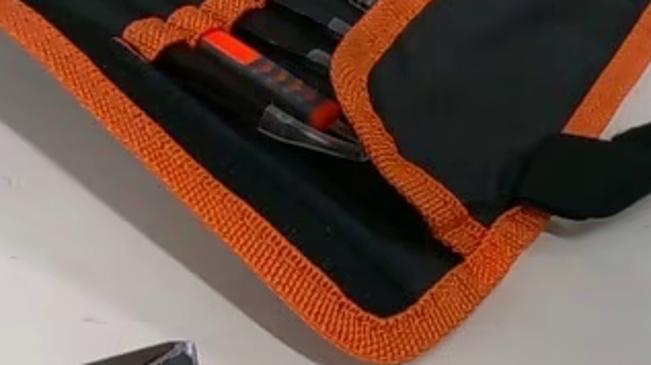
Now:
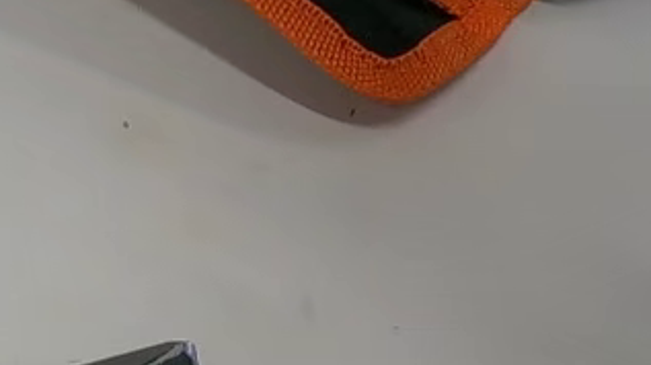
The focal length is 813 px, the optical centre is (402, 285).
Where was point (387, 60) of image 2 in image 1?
moved
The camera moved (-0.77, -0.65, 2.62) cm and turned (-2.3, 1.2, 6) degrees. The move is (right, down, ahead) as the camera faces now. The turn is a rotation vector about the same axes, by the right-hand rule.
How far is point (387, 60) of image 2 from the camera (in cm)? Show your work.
Same point in image 1: it moved, so can't triangulate
Depth by eye: about 15.4 cm
